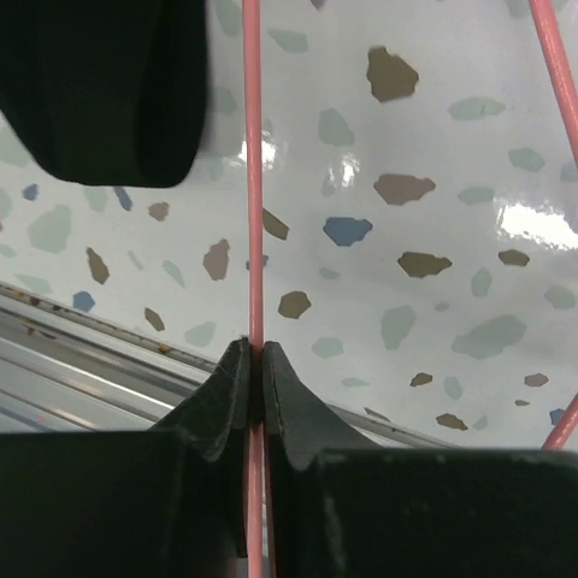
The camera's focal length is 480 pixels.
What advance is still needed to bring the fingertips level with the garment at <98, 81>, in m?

Roughly 0.083 meters ahead of the tips.

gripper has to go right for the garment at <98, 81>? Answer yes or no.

no

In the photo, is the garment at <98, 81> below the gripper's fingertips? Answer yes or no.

No.

